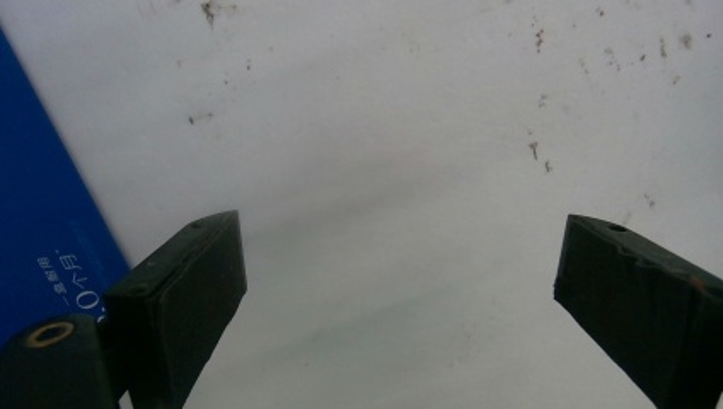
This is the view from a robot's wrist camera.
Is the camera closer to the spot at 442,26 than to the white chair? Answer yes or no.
Not visible.

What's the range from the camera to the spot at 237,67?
Around 0.148 m.

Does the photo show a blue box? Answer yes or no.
Yes.

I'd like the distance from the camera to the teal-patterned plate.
No teal-patterned plate visible.

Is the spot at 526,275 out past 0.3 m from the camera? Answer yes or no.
No.

